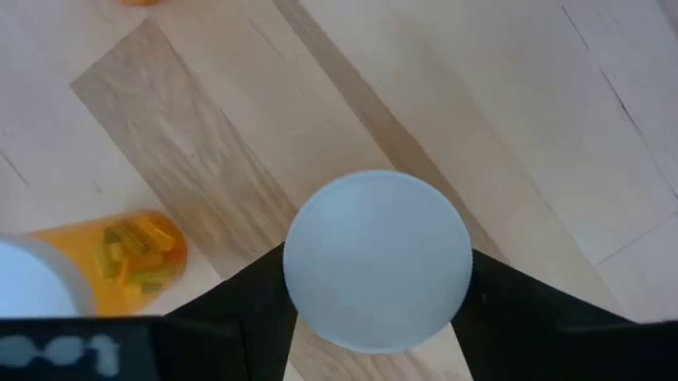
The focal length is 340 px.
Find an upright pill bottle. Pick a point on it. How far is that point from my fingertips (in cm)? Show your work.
Where the fingertips would meet: pixel (373, 253), depth ≈ 11.0 cm
Upright pill bottle: pixel (378, 260), depth ≈ 8.1 cm
Forward = object depth - fingertip depth = 8.1 - 11.0 = -2.9 cm
Right of the fingertips ≈ -0.1 cm
Down from the fingertips ≈ -0.3 cm
Total distance = sqrt(forward^2 + right^2 + down^2) = sqrt((-2.9)^2 + (-0.1)^2 + (-0.3)^2) = 2.9 cm
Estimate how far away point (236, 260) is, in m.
0.15
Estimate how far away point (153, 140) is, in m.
0.15
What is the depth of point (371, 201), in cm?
8.0
